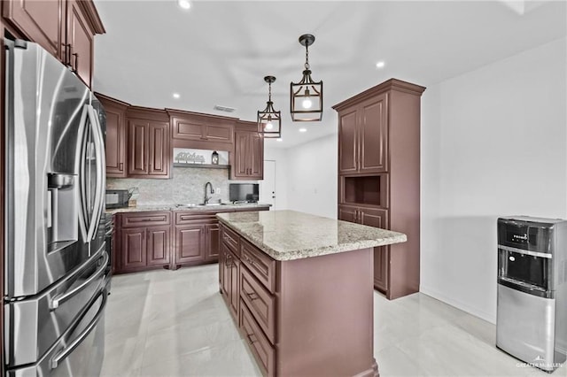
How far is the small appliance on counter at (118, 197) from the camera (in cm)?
374.5
